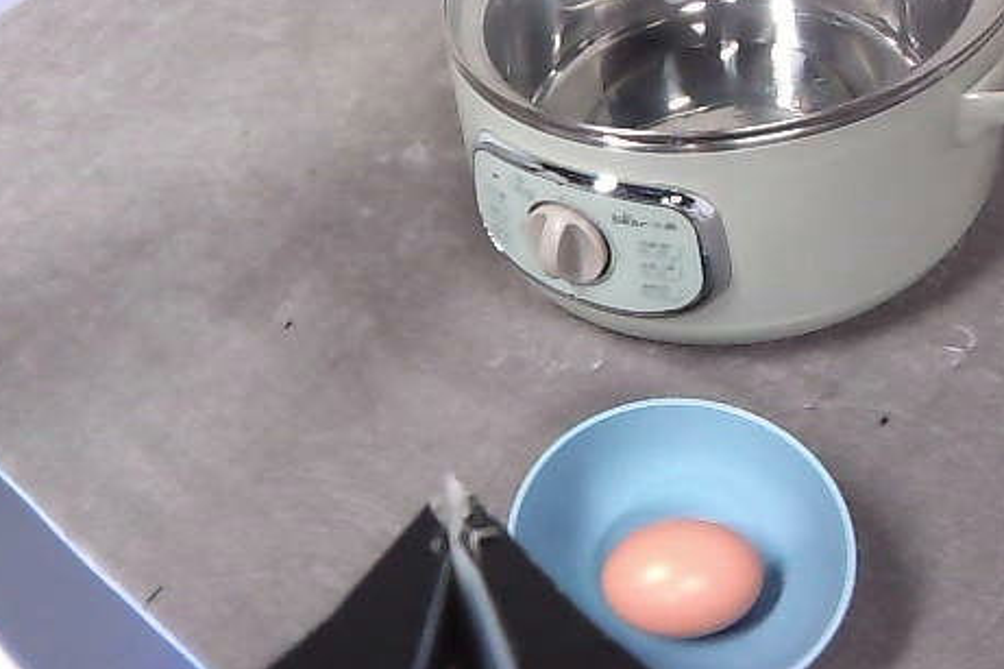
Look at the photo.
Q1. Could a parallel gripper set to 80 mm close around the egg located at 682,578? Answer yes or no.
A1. yes

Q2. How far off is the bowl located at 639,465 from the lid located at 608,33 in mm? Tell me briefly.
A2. Looks like 234 mm.

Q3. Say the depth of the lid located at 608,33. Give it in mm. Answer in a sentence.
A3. The lid located at 608,33 sits about 506 mm away.

